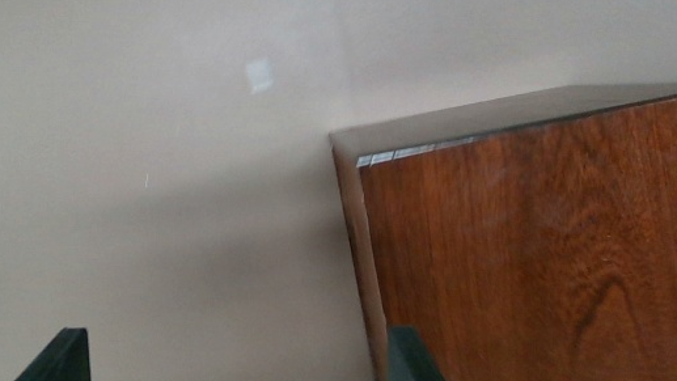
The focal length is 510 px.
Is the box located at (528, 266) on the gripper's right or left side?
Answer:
right
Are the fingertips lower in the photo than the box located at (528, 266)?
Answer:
yes
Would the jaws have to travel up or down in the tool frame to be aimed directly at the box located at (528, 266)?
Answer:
down
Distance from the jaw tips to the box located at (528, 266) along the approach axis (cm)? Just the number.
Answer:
17.3
